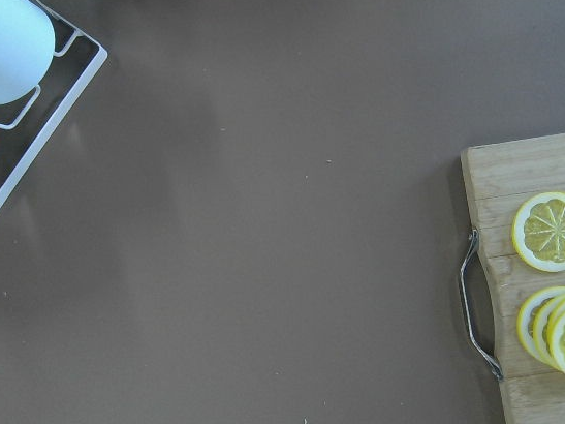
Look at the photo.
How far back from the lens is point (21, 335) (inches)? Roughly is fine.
Around 15 inches.

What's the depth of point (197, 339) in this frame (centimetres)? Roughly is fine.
Around 39 centimetres.

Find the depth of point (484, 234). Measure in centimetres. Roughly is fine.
Around 37 centimetres.

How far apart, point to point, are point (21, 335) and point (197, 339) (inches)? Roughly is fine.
Around 6 inches.

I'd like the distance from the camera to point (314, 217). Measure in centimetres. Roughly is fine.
Around 39 centimetres.

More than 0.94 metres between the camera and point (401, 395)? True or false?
False.

